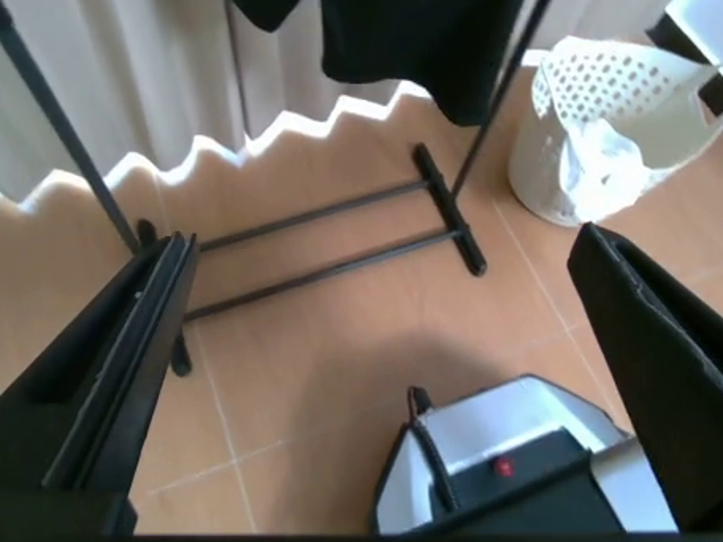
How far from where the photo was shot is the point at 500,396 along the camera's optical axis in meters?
0.952

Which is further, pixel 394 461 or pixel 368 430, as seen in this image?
pixel 368 430

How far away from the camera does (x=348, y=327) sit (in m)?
1.259

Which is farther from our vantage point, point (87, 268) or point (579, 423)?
point (87, 268)

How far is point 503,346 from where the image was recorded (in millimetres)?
1266

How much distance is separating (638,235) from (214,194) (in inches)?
45.78

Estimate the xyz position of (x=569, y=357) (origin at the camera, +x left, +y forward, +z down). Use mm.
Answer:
(-506, 1265, 210)

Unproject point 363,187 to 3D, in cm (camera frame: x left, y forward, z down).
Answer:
(-0.8, 143.6, -23.0)

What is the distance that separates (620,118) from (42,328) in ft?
5.223

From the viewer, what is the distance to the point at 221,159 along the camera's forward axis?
56.67 inches

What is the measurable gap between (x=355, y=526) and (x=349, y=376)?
1.039 feet

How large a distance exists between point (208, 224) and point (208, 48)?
1.422 ft

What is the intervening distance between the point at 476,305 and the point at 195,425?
0.725 meters

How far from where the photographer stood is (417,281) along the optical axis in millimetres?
1329

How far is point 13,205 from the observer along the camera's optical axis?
4.300 feet

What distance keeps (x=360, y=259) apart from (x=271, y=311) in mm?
264

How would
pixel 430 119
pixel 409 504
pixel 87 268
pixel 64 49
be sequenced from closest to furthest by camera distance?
1. pixel 409 504
2. pixel 64 49
3. pixel 87 268
4. pixel 430 119

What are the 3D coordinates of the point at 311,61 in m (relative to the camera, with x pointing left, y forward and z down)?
(0.127, 1.322, -0.539)

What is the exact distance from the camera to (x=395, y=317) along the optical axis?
127.9 centimetres

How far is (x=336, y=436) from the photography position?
1.137 metres

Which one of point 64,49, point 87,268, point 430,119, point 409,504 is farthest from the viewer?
point 430,119

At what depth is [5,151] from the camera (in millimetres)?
1161

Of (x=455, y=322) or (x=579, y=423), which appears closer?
(x=579, y=423)
